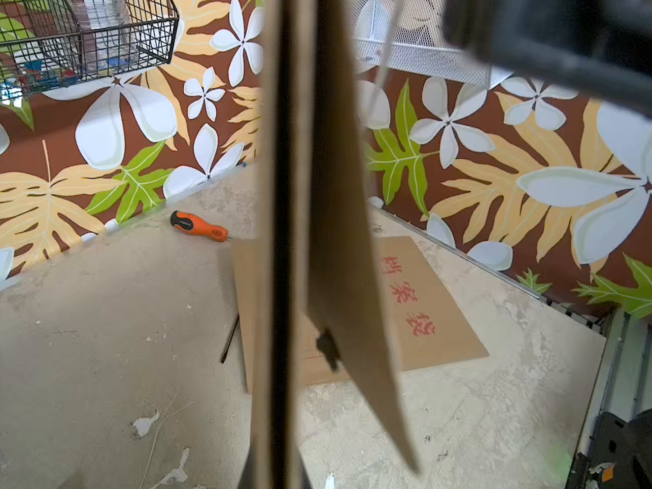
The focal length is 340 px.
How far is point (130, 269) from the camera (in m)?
0.565
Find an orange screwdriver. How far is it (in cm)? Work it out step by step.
Position in the image: (186, 222)
Edge pixels: (170, 218), (228, 235)
Size in pixels = √((228 - 170)² + (235 - 218)²) = 60 px
True size ≈ 11.0 cm
Depth = focal length · true size / size in pixels = 340 · 11.0 / 60 = 62.3 cm
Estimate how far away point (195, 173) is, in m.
0.754
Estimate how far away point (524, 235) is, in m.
0.590
